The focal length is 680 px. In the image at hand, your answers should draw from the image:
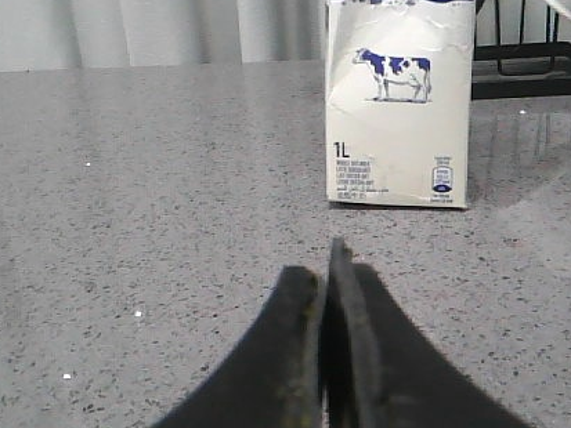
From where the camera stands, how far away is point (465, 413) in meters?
0.069

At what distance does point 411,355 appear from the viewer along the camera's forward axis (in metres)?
0.083

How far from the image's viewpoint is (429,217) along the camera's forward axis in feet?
1.173

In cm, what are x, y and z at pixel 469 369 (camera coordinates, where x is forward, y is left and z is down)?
(24.9, -6.6, 5.6)

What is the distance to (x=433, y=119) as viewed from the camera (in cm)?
33.7

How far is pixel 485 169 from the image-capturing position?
411mm

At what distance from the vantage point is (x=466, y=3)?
310 millimetres

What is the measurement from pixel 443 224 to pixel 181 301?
13.8 cm

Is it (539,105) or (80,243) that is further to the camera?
(539,105)

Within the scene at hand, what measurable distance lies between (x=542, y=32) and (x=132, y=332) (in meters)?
0.531

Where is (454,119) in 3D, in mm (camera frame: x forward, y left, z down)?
(335, -85, -47)

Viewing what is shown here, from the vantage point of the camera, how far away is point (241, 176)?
427 millimetres

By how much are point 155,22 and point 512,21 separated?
0.358 m

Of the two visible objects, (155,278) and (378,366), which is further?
(155,278)

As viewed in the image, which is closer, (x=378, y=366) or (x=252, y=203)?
(x=378, y=366)

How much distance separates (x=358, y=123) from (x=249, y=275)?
9.6cm

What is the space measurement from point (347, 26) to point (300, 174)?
0.118m

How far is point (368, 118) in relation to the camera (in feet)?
1.126

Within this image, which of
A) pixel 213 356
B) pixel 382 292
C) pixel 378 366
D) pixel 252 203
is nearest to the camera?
pixel 378 366

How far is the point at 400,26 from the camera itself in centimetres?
32.2

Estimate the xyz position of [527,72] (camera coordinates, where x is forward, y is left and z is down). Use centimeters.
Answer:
(56.3, -20.5, -12.0)

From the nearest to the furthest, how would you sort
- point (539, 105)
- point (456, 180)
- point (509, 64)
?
point (456, 180), point (539, 105), point (509, 64)

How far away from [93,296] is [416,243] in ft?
0.500
